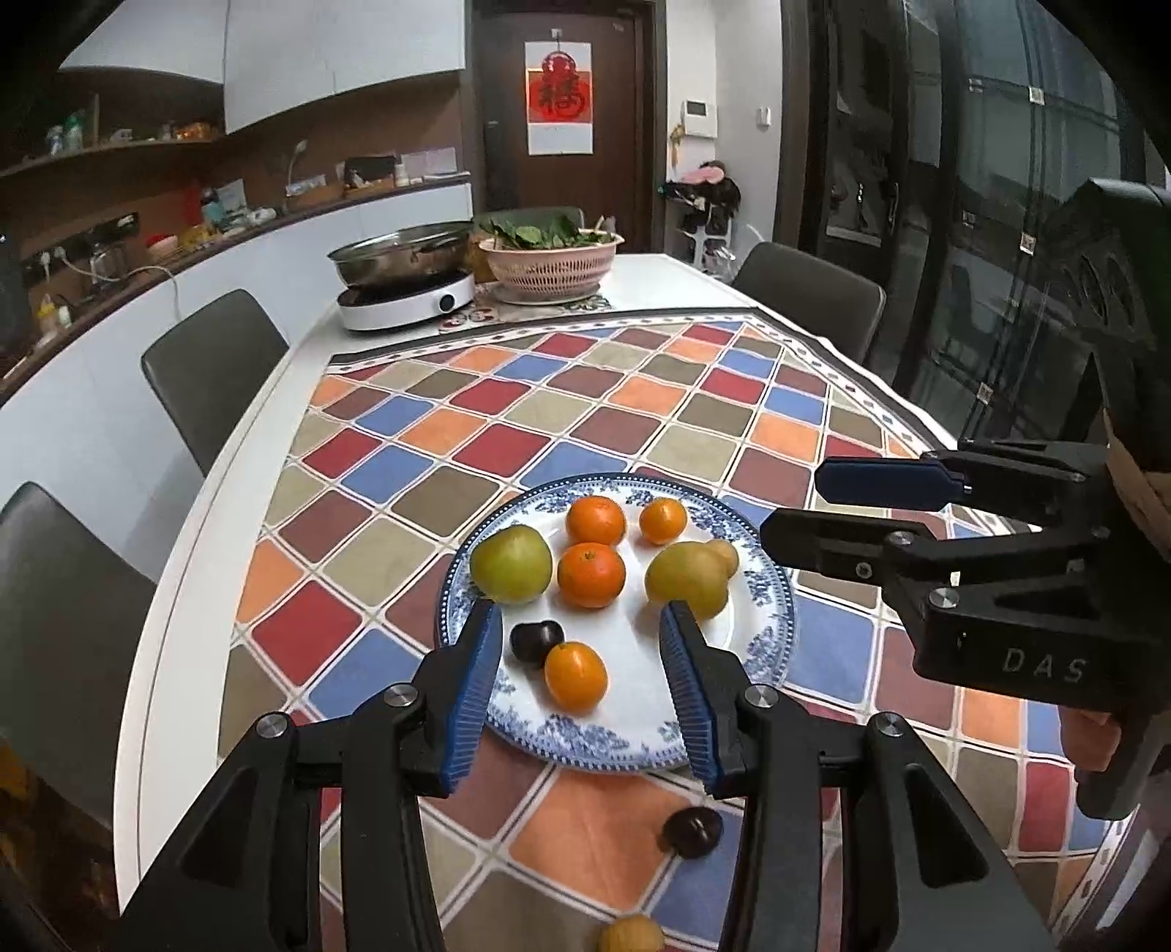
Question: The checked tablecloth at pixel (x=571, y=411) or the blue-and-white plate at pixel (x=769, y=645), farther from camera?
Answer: I think the checked tablecloth.

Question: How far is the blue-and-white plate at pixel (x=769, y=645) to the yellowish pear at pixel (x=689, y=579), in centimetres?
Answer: The distance is about 6.5 cm.

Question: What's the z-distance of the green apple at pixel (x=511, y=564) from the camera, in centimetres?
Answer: I'd estimate 24.6 cm.

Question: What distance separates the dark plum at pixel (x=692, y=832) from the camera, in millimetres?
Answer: The dark plum at pixel (x=692, y=832) sits about 153 mm away.

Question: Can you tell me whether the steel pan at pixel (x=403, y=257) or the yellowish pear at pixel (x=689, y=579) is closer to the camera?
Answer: Should be the yellowish pear.

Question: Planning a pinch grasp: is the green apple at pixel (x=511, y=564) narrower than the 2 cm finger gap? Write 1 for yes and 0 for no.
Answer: 0

